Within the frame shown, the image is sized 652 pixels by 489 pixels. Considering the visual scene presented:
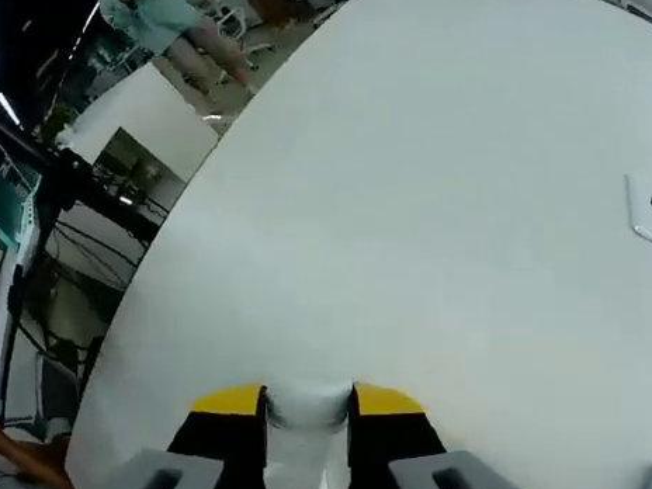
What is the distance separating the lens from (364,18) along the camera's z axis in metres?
0.395

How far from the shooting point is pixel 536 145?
0.189 m

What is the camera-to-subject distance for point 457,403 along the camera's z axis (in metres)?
0.141

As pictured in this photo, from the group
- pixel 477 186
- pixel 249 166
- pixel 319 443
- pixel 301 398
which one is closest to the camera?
pixel 301 398

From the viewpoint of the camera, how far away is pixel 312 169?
10.51 inches

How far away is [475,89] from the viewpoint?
0.238 metres

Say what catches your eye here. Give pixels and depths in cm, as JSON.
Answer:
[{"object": "bottle", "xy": [302, 486], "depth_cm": 14.5}, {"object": "table", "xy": [468, 177], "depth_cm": 20.2}]

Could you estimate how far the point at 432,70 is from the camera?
27.1cm

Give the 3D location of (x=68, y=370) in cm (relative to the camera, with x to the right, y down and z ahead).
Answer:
(-100.8, 49.9, 75.7)

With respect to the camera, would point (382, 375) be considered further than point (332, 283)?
No

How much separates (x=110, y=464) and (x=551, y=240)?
0.468m

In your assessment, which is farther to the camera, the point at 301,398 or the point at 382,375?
the point at 382,375

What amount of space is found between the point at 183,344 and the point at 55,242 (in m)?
1.487

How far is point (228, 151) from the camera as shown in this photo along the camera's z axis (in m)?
0.340

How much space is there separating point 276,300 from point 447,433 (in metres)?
0.153

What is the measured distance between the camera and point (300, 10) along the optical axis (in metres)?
2.490

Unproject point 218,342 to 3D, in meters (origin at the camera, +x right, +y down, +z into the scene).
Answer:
(-0.086, 0.080, 0.221)

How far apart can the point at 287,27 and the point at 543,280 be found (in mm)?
3332
